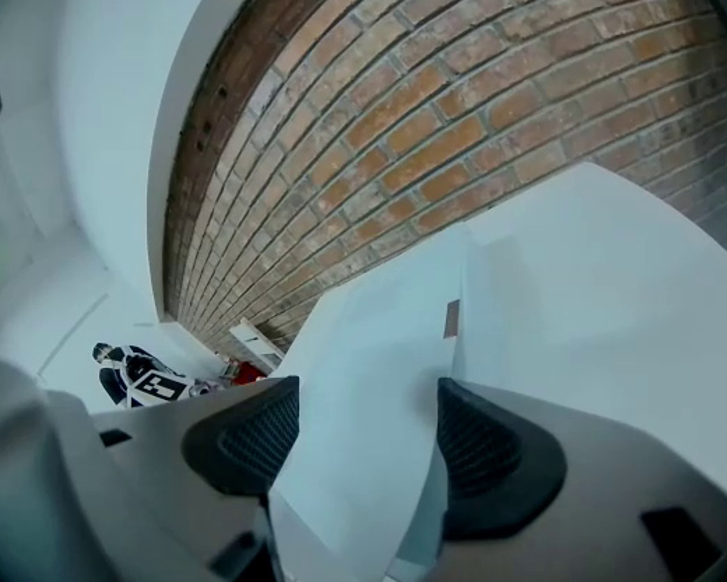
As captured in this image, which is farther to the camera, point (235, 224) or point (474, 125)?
point (235, 224)

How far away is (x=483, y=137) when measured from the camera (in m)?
0.298

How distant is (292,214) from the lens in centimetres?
54.4

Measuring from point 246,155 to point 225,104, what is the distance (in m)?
0.151

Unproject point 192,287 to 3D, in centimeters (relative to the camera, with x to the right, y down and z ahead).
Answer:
(-107.5, -1.0, 112.2)

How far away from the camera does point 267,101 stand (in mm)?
348

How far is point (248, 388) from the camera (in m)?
0.073

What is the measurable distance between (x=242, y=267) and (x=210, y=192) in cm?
31.7

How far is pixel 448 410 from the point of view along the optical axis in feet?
0.259

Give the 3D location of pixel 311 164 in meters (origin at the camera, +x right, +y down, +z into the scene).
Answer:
(-0.122, -0.290, 0.433)

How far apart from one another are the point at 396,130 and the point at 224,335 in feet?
5.709

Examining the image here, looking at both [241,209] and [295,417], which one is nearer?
[295,417]

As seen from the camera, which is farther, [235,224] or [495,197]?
[235,224]

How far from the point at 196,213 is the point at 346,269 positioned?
0.636 meters

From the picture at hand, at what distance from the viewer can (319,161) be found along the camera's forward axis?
0.424 metres

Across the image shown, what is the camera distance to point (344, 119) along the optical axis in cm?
34.7

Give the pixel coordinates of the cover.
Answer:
(368, 346)

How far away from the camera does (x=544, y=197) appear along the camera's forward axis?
28.3cm
